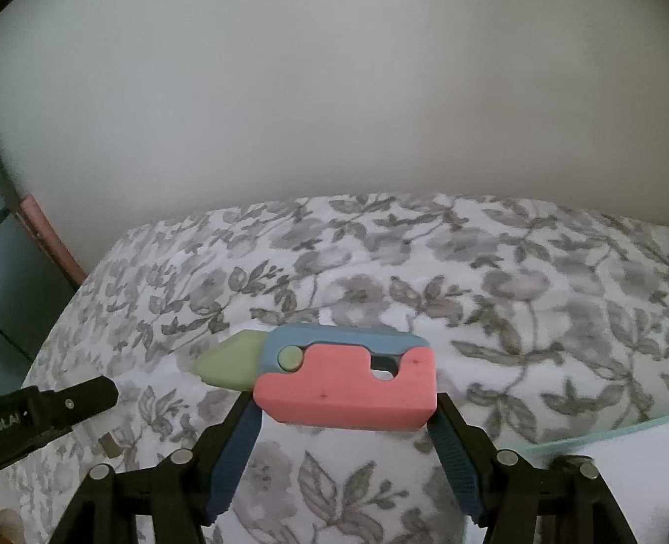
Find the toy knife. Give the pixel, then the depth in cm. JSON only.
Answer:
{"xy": [331, 375], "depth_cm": 10.8}

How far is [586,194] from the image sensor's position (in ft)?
1.056

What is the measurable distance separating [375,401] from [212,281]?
1.107 feet

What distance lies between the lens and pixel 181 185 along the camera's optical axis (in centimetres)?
57.3

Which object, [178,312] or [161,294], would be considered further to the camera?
[161,294]

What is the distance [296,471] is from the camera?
0.186 meters

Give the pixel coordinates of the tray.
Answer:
(632, 427)

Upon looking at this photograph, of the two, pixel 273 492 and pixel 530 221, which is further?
pixel 530 221

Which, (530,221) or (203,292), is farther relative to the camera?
(203,292)

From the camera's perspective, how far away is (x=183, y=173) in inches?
21.75

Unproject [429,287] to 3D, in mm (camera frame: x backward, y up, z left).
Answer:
(-279, -14, -90)

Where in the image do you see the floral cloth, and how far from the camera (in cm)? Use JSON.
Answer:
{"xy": [385, 274], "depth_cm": 30.5}

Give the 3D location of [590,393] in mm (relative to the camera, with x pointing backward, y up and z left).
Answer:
(-157, -83, -196)

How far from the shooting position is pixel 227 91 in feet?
1.354

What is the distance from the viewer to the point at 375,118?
38.4 cm

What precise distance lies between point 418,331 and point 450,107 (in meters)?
0.296

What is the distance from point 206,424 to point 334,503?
0.135m

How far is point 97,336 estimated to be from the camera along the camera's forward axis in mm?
391

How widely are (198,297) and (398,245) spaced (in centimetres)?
25.8

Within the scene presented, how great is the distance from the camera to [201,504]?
54mm
